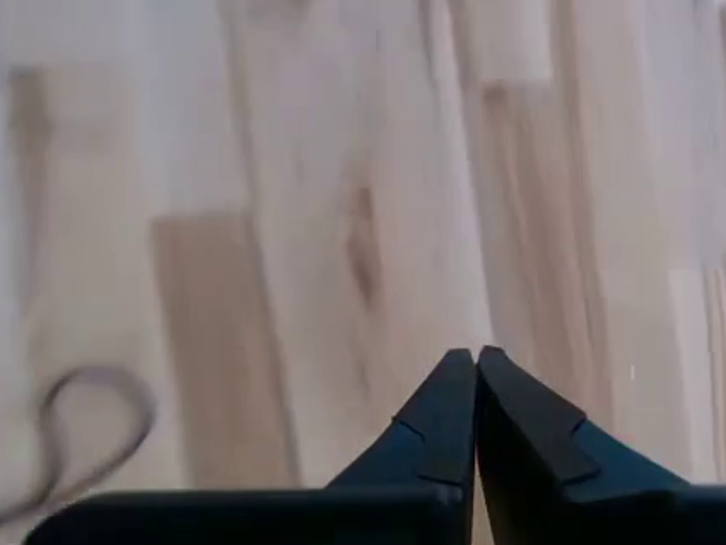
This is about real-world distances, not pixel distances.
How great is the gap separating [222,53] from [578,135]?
155mm

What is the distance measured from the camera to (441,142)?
0.777 feet

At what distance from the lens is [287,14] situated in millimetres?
234

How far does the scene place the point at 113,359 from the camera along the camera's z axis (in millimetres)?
227

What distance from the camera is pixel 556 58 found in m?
0.241

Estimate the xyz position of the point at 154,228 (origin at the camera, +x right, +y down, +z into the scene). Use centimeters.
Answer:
(-8.1, -1.8, 22.9)

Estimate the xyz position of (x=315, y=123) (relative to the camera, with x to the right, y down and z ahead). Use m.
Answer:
(-0.019, -0.062, 0.234)

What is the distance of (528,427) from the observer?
0.227 ft

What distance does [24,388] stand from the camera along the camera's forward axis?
22.4cm

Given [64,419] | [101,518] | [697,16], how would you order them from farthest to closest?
[697,16]
[64,419]
[101,518]

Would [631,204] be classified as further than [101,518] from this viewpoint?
Yes

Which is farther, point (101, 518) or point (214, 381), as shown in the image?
point (214, 381)

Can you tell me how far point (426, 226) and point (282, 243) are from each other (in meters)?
0.060

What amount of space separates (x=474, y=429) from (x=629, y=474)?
20 millimetres

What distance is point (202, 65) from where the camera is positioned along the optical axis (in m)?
0.232

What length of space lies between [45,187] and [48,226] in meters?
0.015

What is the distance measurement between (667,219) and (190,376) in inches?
8.61

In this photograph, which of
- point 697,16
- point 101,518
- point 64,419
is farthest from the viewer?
point 697,16

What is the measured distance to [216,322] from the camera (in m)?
0.229

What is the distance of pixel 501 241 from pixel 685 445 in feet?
0.423

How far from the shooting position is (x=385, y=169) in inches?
9.25

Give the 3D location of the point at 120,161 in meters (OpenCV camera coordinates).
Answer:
(-0.094, -0.043, 0.229)

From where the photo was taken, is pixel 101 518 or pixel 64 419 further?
pixel 64 419
